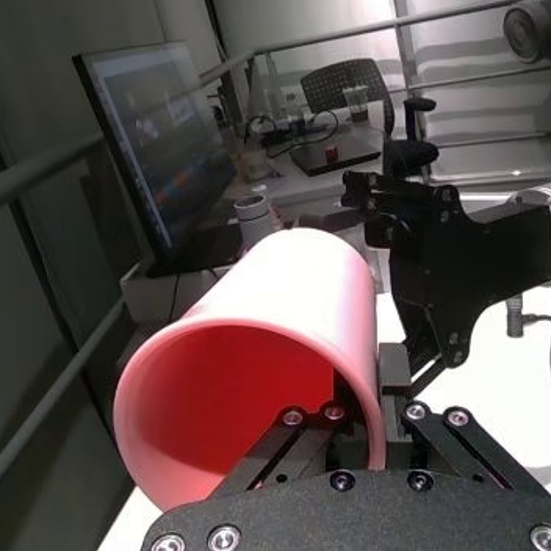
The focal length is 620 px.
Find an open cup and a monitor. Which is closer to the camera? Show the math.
Open cup: pixel (259, 362), depth ≈ 20.3 cm
Monitor: pixel (154, 135), depth ≈ 111.1 cm
Comparison: 20.3 < 111.1
Answer: open cup
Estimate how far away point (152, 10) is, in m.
2.35
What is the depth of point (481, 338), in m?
0.68
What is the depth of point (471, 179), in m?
3.39
